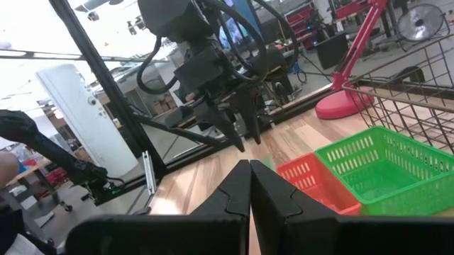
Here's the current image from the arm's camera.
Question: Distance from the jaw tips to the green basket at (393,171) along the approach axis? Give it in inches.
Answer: Roughly 7.8 inches.

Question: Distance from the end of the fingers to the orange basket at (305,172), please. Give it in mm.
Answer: Distance is 300 millimeters.

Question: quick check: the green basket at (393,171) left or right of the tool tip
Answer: I'd say right.

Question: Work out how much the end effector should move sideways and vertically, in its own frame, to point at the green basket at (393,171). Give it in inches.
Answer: Move the gripper 9.1 inches right and 4.7 inches down.

